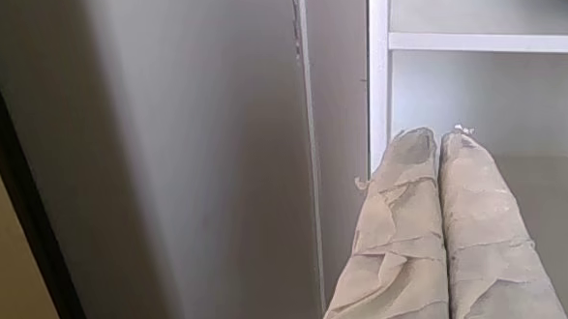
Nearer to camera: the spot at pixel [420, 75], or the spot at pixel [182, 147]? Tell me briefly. Closer: the spot at pixel [182, 147]
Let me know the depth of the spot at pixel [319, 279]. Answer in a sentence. The camera is 61.3 cm from the spot at pixel [319, 279].
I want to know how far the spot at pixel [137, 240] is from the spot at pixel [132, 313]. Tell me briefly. roughly 11.4 cm
